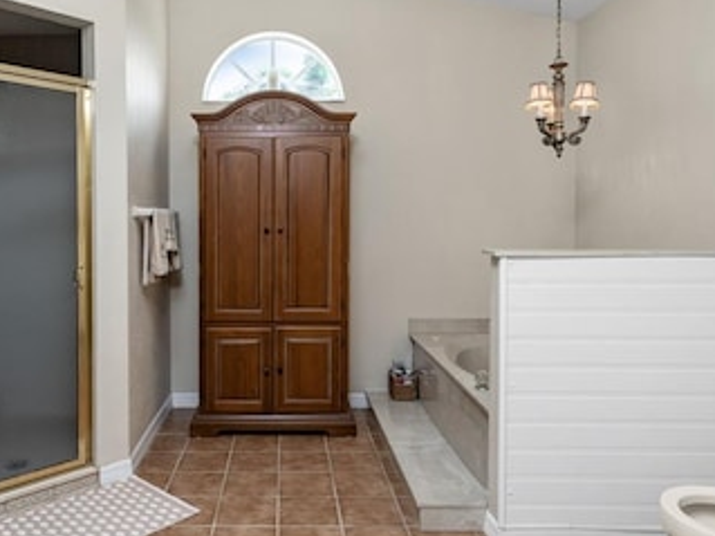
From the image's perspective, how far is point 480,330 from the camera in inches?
181

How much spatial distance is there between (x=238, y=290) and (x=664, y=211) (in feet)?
7.85

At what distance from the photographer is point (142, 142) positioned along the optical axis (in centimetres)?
341

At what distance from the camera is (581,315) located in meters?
2.65

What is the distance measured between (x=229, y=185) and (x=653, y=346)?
7.70 ft

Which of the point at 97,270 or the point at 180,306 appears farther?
the point at 180,306

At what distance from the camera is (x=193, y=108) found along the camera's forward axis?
4.26m

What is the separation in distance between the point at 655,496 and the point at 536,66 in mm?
2960

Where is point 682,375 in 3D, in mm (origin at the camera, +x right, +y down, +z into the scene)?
(1257, 410, 2710)

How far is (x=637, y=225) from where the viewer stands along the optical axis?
12.6ft

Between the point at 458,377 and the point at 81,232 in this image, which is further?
the point at 458,377

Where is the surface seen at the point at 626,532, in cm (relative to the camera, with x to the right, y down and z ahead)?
(105, 104, 276)

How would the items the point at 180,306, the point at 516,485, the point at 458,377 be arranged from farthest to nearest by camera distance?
the point at 180,306
the point at 458,377
the point at 516,485

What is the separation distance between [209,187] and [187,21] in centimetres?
134

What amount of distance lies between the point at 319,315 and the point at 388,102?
63.9 inches

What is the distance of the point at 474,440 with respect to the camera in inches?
125

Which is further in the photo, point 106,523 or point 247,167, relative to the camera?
point 247,167

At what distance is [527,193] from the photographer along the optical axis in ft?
15.2

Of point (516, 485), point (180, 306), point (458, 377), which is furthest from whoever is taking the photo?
point (180, 306)

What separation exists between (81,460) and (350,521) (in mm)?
1328

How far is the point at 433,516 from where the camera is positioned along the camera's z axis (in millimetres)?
2854

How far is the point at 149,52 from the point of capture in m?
3.57

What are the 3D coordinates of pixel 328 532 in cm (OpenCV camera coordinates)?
(-14, 111, 278)
